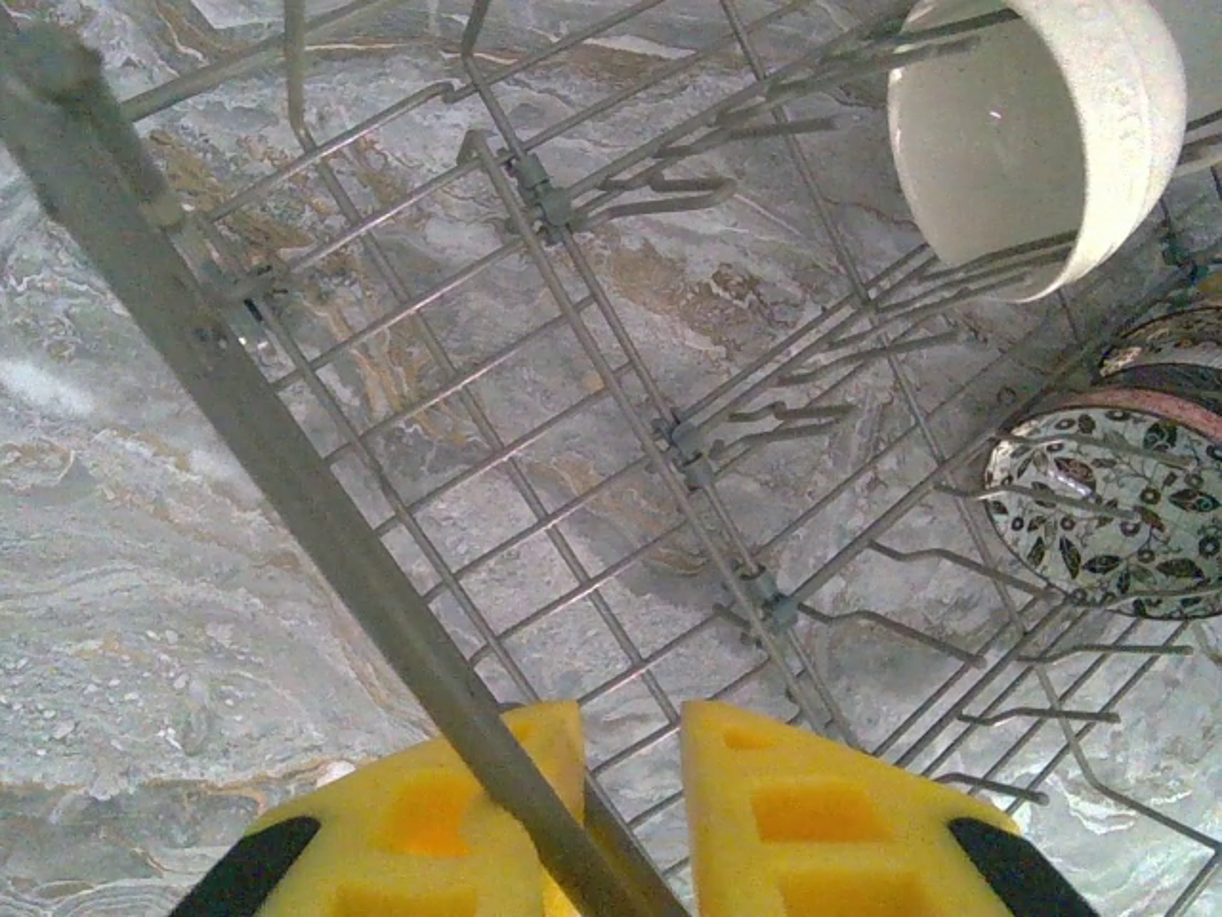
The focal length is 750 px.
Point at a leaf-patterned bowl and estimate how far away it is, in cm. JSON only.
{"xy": [1104, 501], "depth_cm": 37.8}
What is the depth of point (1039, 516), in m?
0.385
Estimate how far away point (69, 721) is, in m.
0.257
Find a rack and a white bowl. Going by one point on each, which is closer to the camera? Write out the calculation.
Rack: at (617, 482), depth ≈ 32.5 cm
White bowl: at (1083, 75), depth ≈ 21.3 cm
Compare the depths: 21.3 < 32.5
Closer: white bowl
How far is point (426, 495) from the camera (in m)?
0.297
